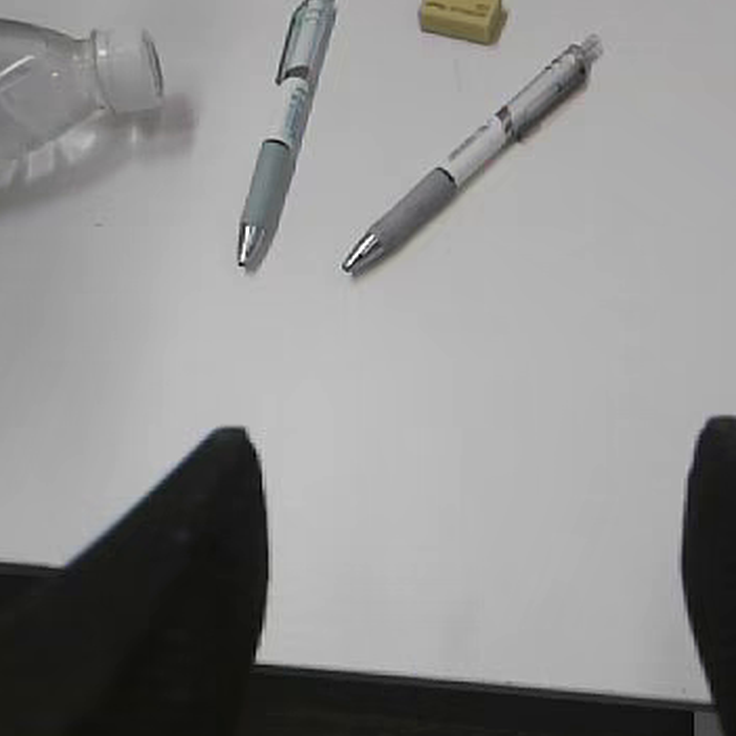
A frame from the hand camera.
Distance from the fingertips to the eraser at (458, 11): 342mm.
